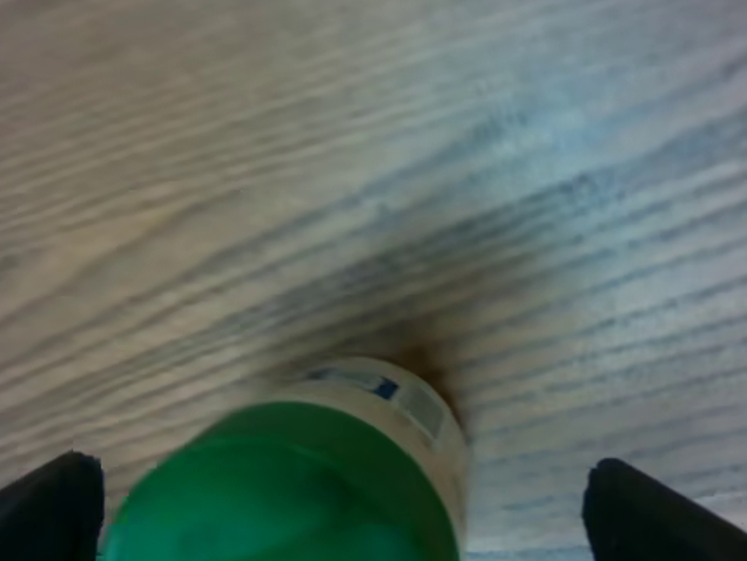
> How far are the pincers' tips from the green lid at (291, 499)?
1.0 cm
